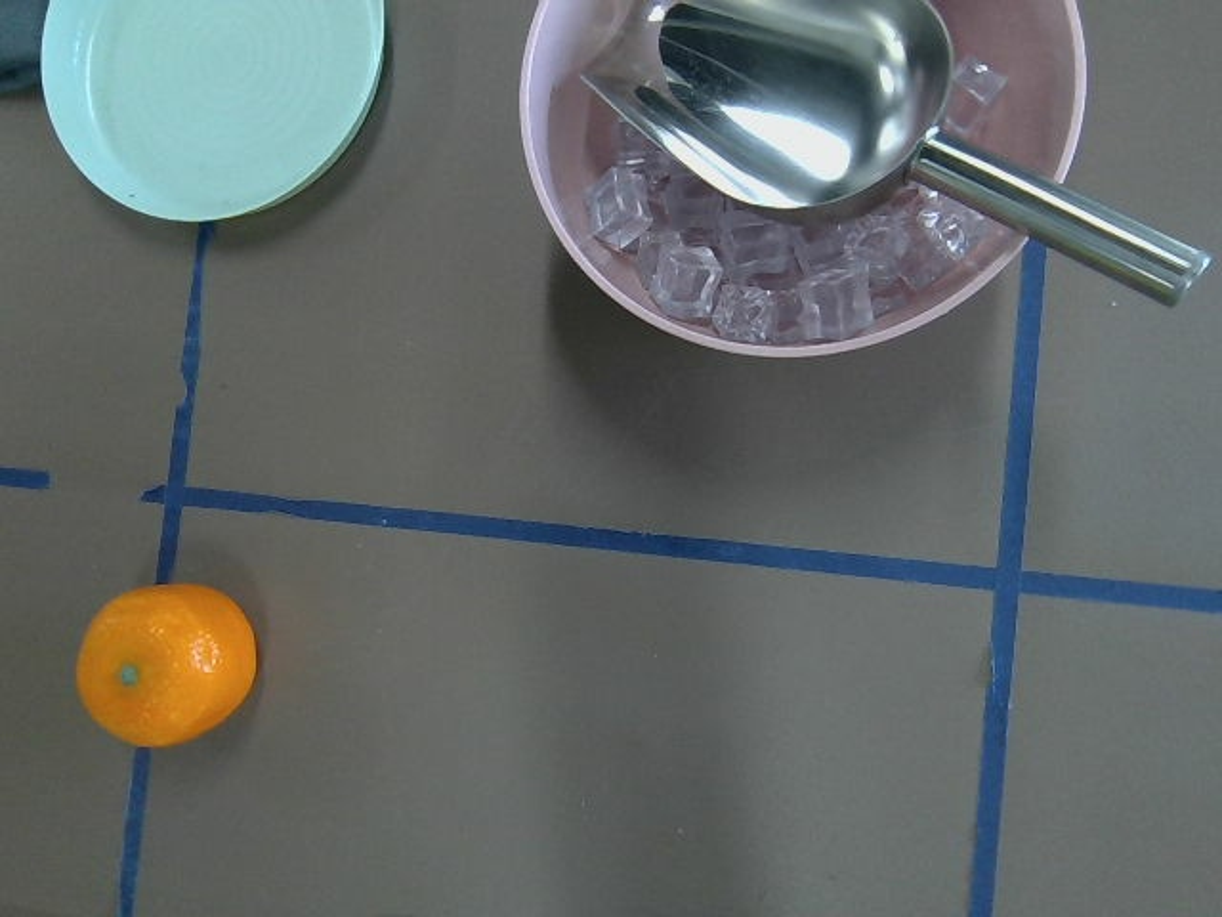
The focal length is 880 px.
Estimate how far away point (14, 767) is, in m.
0.454
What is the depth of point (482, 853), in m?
0.415
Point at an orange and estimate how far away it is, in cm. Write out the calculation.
Pixel: (167, 650)
Edge pixels: (166, 585), (166, 746)
Span in the image = 746 - 585 = 161 px
Actual span ≈ 7.1 cm
Distance from the camera = focal length × actual span / span in the image = 880 × 7.1 / 161 = 38.8 cm
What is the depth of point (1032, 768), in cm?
38.2
